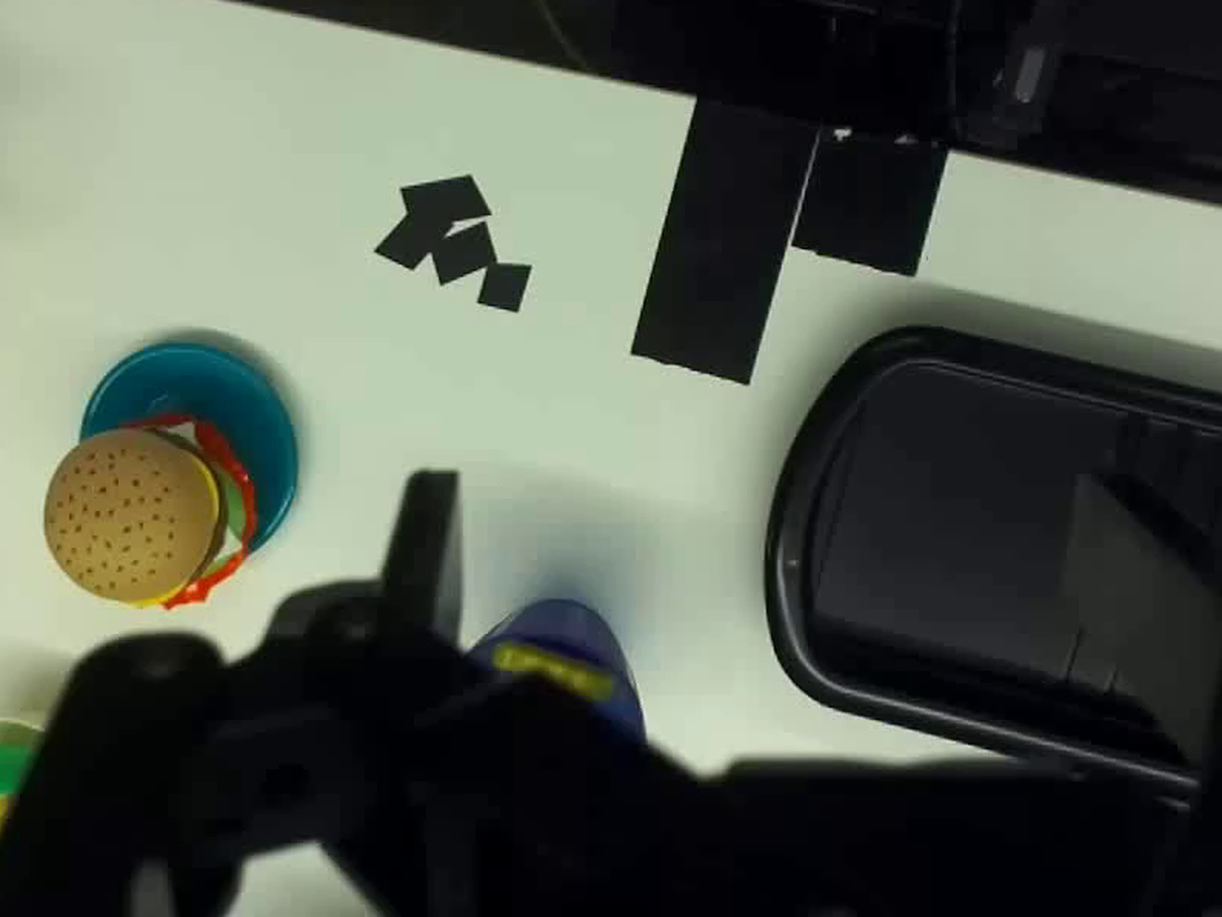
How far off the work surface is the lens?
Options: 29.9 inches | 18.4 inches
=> 18.4 inches
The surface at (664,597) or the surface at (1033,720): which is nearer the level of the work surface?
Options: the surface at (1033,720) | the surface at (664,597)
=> the surface at (664,597)
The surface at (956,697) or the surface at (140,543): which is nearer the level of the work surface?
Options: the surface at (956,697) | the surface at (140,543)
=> the surface at (956,697)
